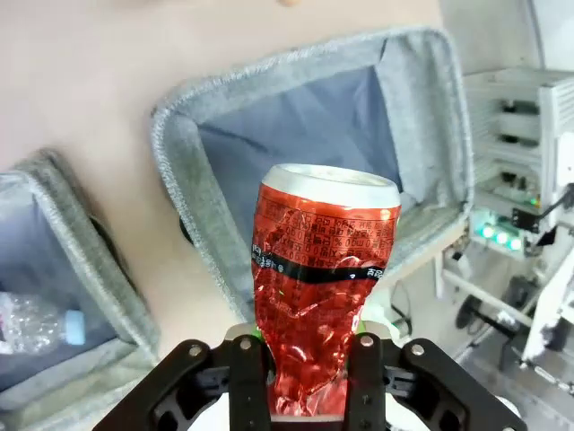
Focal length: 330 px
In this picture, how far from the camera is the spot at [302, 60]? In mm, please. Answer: The depth is 275 millimetres.
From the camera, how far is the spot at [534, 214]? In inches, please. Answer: 43.8 inches.
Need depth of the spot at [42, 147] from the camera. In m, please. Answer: Maybe 0.213 metres.
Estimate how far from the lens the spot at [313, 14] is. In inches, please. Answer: 11.1 inches from the camera.
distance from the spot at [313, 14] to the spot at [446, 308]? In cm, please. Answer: I get 237.3 centimetres.
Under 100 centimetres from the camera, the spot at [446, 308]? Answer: no
